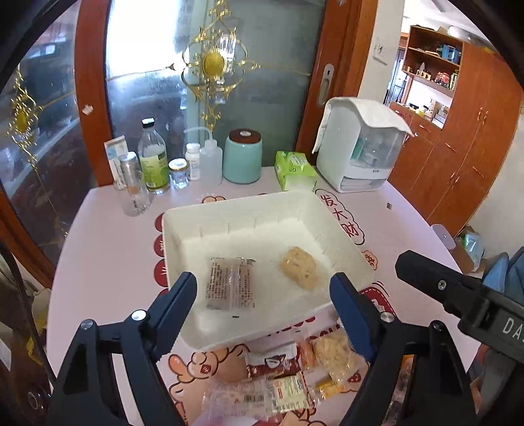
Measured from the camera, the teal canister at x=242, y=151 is 50cm away.
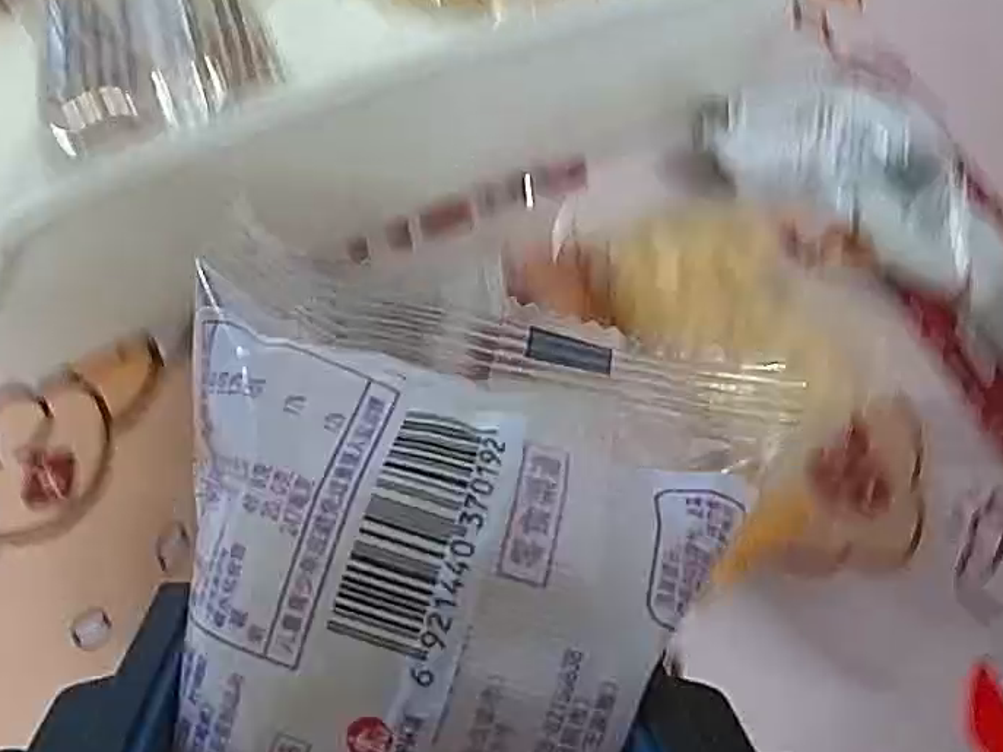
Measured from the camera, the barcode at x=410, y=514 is 9cm away.
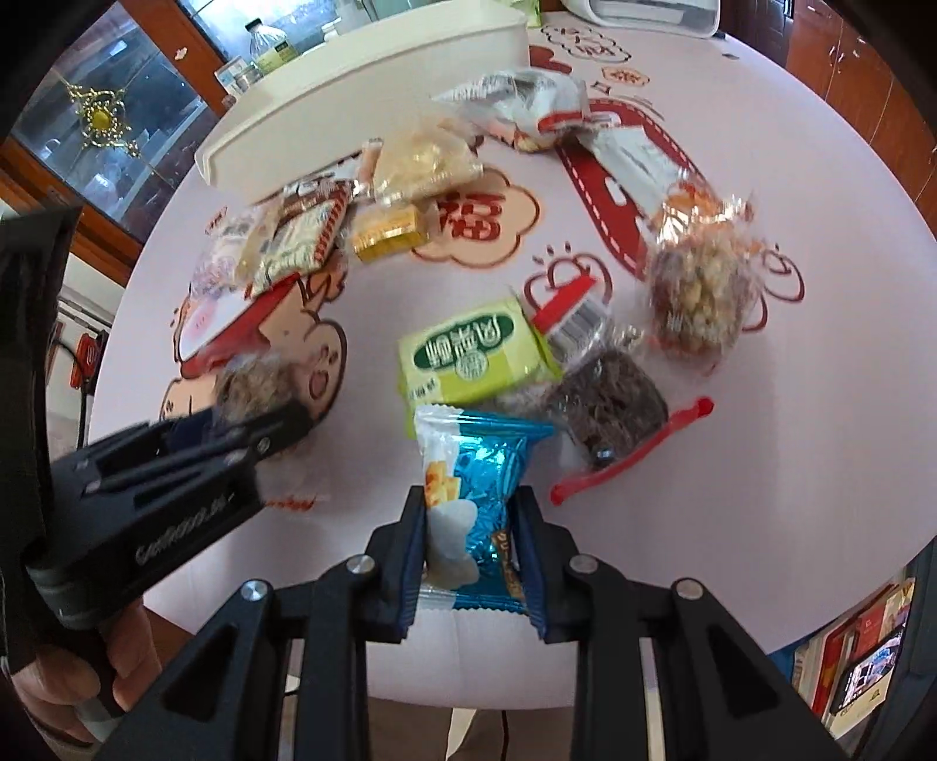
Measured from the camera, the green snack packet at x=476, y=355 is 15cm away.
